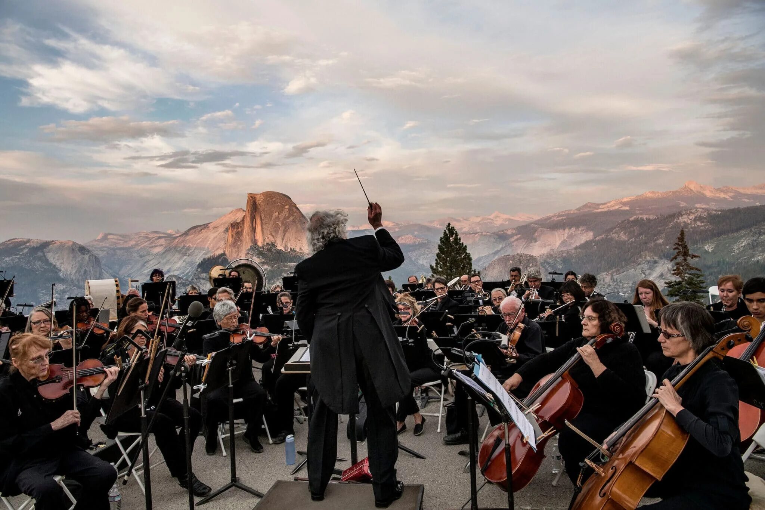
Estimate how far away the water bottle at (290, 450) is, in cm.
495.3
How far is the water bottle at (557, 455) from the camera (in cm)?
453.9
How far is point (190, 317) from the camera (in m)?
3.355
